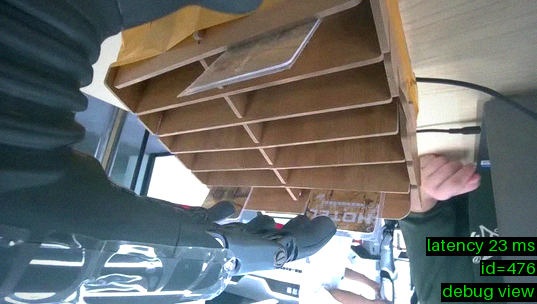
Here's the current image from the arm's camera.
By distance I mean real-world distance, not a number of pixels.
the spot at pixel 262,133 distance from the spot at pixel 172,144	4.0 inches.
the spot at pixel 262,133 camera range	8.1 inches.
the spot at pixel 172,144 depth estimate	10.2 inches.
